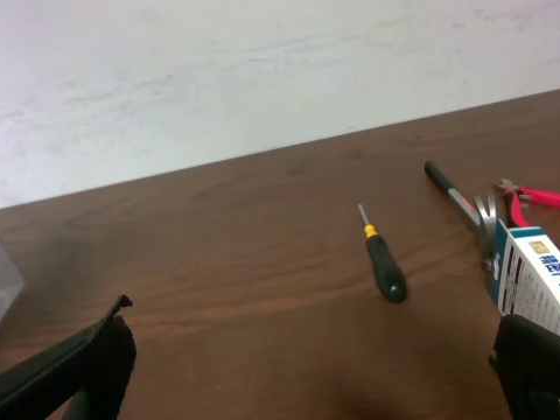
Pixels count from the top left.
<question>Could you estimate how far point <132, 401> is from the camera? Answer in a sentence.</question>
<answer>From the lens, point <132, 401> is about 11 in away.</answer>
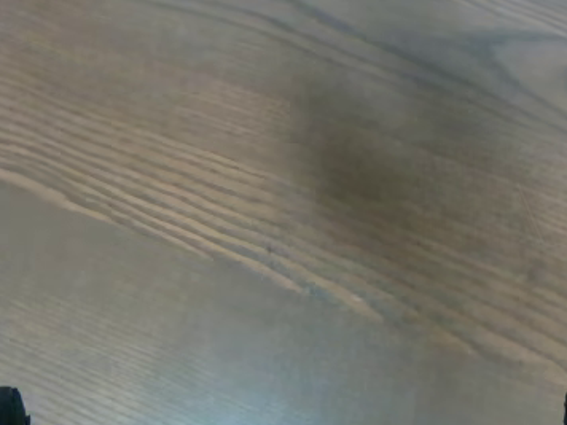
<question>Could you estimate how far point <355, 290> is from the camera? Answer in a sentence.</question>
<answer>From the lens, point <355, 290> is about 15 in away.</answer>
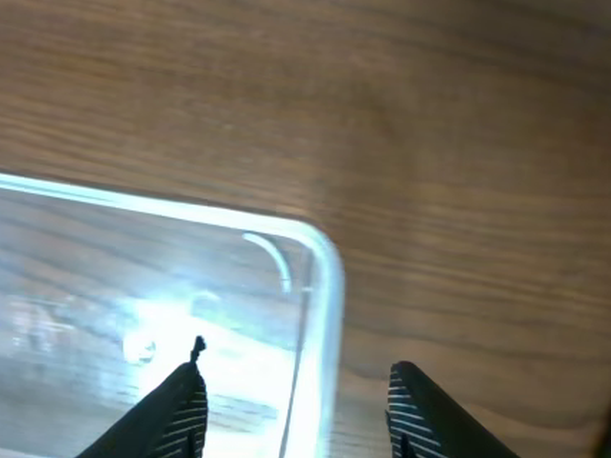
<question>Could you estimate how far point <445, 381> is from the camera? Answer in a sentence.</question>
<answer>From the lens, point <445, 381> is about 10 in away.</answer>
